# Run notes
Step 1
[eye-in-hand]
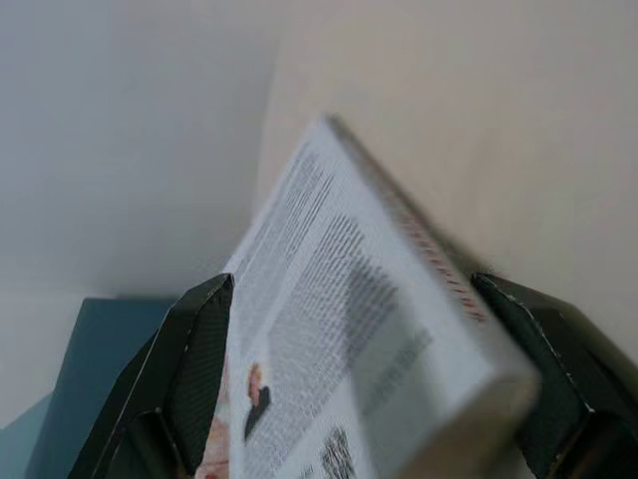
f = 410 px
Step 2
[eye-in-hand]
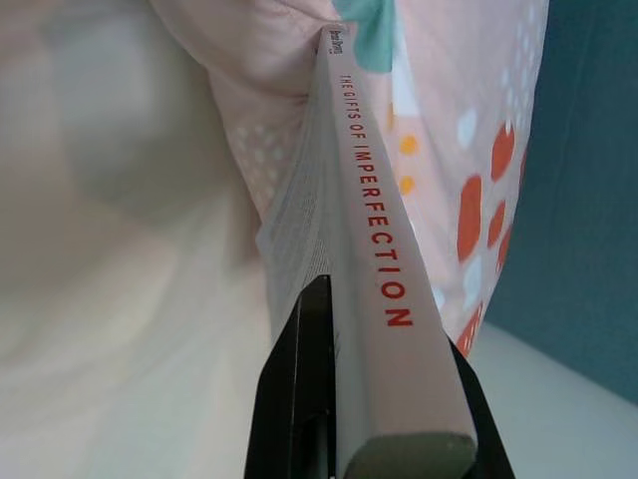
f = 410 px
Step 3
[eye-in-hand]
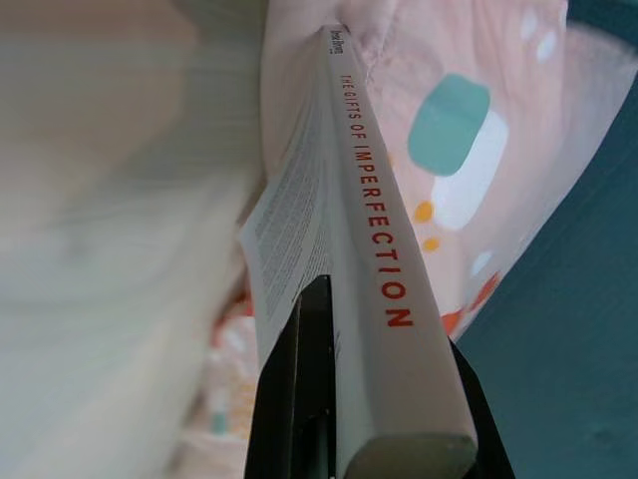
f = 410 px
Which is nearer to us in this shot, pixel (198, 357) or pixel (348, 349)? Pixel (348, 349).
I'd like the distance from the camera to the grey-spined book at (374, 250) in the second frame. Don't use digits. Eighty-one millimetres.
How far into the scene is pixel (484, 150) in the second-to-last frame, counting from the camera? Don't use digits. Two hundred ninety-one millimetres.
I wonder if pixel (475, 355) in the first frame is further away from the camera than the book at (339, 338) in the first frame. No.
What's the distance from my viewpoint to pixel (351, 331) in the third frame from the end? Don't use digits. One hundred fifteen millimetres.
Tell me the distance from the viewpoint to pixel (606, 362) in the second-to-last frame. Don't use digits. Six hundred eighty-nine millimetres.
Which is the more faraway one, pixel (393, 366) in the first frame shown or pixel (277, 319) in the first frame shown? Pixel (277, 319) in the first frame shown.
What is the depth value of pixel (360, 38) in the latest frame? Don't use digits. One hundred seventy-seven millimetres.
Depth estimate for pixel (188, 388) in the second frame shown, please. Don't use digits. Two hundred ninety millimetres.
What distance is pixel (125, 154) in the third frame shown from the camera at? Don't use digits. One hundred seventy-nine millimetres.
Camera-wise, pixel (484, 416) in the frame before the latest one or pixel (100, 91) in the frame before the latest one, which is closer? Pixel (484, 416) in the frame before the latest one.
